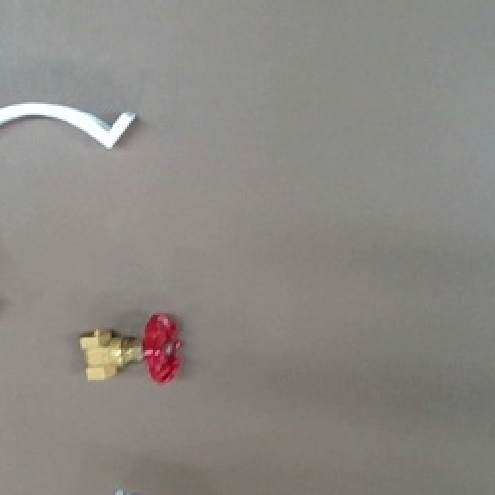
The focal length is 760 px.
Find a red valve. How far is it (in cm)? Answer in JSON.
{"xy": [163, 345], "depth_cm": 55.3}
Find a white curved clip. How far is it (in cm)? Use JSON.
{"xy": [24, 110], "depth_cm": 54.4}
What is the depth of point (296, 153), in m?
0.555
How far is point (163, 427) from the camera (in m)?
0.612
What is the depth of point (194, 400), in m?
0.605
